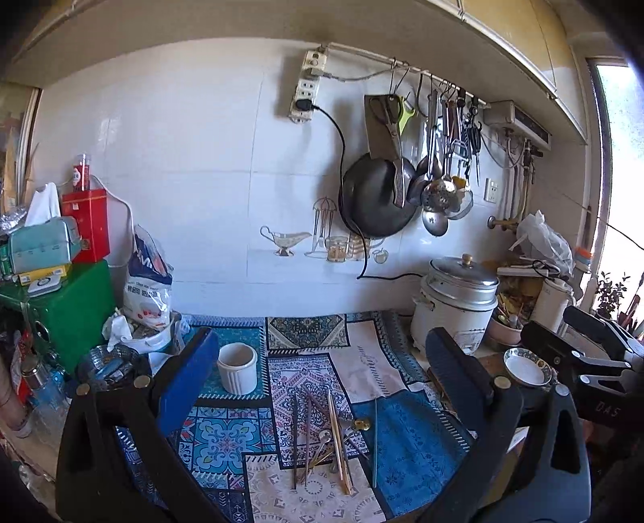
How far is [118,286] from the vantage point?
534mm

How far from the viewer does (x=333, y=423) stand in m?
0.421

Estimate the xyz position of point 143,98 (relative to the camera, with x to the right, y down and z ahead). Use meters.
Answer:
(-0.468, -0.423, 0.414)

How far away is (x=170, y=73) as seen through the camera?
0.411 m

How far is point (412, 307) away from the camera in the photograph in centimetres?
81.6

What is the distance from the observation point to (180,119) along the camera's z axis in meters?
0.468

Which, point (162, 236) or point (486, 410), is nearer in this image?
point (486, 410)

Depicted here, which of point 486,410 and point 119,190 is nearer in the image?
point 486,410

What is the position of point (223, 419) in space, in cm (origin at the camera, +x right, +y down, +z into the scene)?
(-20.2, 32.4, 39.7)

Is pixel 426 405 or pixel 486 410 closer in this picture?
pixel 486 410

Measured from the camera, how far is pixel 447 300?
0.583m

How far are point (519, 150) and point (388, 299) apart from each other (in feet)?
2.580

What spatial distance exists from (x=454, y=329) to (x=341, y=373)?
1.060 feet

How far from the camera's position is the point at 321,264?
683 millimetres

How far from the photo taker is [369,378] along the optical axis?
567mm

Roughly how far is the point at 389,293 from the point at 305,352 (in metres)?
0.324

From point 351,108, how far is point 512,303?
0.864 meters

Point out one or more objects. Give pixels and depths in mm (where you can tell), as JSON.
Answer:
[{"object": "gold-tipped spoon", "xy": [360, 425], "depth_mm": 425}, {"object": "white ribbed holder", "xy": [238, 368], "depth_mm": 441}, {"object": "patterned cloth", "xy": [411, 455], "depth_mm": 344}, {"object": "rice cooker", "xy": [457, 306], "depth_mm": 562}, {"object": "small patterned dish", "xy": [525, 366]}, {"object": "dark pan", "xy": [376, 197], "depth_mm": 576}]
